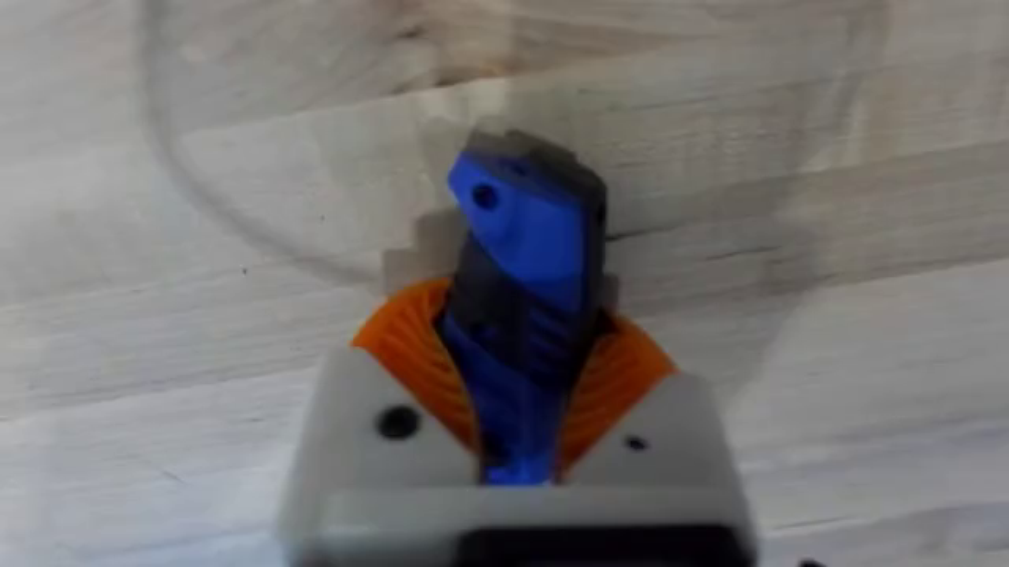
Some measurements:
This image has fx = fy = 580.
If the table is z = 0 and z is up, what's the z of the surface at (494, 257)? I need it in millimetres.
46

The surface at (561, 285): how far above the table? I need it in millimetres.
53

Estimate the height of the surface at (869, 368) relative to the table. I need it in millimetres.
0

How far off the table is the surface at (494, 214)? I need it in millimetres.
44

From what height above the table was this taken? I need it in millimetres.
168

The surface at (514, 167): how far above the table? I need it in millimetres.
37

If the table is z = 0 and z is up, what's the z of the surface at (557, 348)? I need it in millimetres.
56

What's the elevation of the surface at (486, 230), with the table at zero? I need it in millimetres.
44

